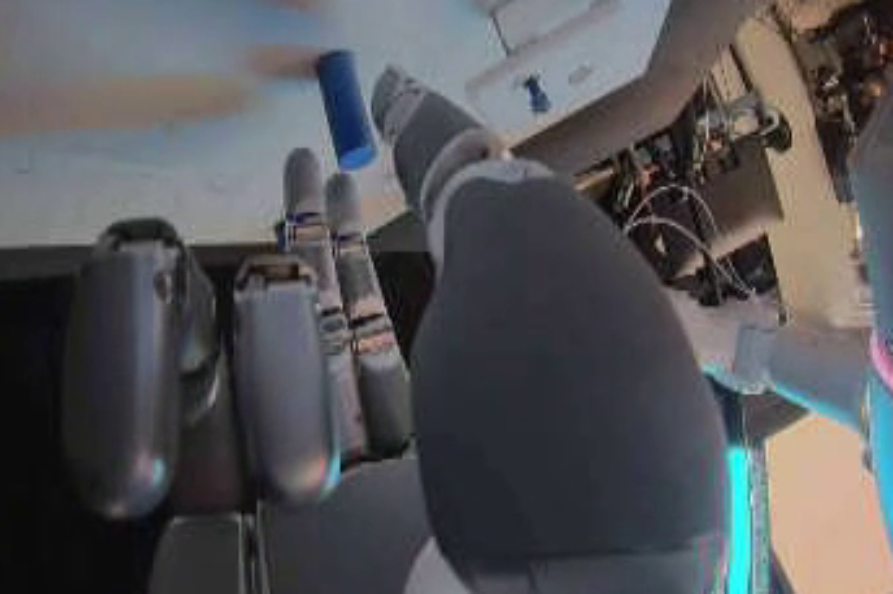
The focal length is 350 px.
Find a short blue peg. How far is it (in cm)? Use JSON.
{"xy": [341, 107], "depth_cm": 12.8}
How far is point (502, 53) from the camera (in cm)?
19.7
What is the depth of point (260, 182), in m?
0.212
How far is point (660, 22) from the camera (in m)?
0.222
